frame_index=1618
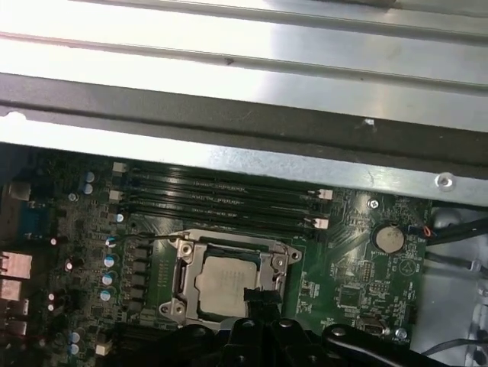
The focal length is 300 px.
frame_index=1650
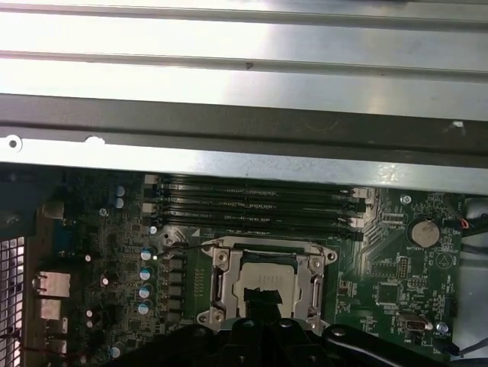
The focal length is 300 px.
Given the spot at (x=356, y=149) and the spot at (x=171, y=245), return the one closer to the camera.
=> spot at (x=356, y=149)
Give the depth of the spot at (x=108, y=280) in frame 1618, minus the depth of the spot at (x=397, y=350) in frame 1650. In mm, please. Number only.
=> 132
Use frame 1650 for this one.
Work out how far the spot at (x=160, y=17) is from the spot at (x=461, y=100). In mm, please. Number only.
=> 255
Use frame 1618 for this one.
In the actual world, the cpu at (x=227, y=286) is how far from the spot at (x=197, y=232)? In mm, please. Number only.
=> 47
